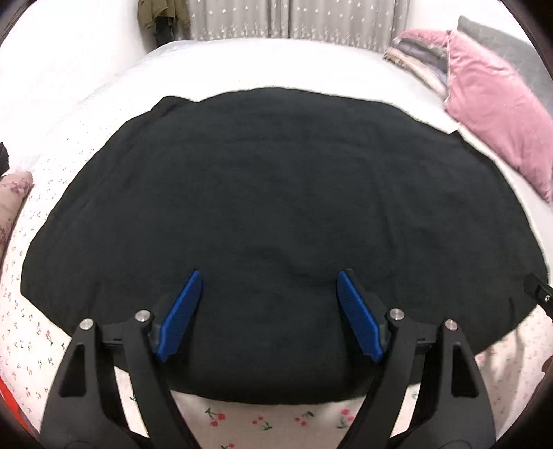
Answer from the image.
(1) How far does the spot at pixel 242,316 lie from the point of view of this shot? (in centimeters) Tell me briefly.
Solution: I'd say 9.9 cm.
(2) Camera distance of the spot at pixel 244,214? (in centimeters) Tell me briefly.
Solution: 13.3 cm or so.
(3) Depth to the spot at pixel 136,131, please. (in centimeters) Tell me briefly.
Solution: It's roughly 20.1 cm from the lens.
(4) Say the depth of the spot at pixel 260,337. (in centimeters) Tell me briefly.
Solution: Approximately 9.2 cm.
